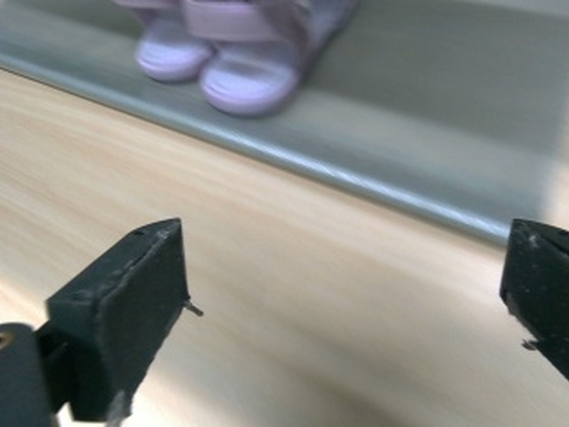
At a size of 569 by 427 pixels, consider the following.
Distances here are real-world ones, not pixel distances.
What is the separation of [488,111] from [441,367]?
0.466 feet

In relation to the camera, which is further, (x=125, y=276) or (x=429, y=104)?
(x=429, y=104)

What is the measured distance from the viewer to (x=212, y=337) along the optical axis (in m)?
0.162

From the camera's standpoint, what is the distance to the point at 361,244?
176mm

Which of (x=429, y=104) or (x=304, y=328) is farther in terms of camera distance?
(x=429, y=104)

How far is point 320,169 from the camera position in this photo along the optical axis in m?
0.195

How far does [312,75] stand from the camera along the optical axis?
238mm

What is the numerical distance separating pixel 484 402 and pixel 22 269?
209mm

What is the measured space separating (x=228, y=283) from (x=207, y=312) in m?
0.015

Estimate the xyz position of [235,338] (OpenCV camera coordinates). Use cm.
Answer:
(-2.0, 5.1, 16.0)

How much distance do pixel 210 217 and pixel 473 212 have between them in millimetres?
125

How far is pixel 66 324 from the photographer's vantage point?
0.064 m

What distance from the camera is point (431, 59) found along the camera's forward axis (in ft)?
0.770

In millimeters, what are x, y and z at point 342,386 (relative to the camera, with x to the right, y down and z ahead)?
(22, 66, 146)

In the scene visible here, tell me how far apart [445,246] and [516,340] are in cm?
4.7

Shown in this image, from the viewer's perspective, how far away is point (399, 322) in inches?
6.11

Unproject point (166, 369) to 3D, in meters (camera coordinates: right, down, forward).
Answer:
(-0.047, 0.062, 0.158)

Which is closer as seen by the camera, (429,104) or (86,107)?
(429,104)

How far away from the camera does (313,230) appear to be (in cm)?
18.3

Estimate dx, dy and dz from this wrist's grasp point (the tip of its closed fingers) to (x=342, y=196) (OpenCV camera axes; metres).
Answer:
(0.013, -0.015, 0.080)

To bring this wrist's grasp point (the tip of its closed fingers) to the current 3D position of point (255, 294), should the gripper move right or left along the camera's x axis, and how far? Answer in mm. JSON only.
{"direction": "left", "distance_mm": 29}

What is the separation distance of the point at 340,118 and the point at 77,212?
0.484ft

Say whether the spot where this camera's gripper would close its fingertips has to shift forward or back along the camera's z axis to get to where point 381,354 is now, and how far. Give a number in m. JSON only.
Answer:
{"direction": "forward", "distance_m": 0.038}

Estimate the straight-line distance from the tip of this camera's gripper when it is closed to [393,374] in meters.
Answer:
0.070

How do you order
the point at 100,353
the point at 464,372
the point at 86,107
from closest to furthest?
the point at 100,353
the point at 464,372
the point at 86,107

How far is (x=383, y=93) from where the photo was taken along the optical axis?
223 millimetres

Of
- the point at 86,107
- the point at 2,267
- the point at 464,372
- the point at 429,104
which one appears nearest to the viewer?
the point at 464,372
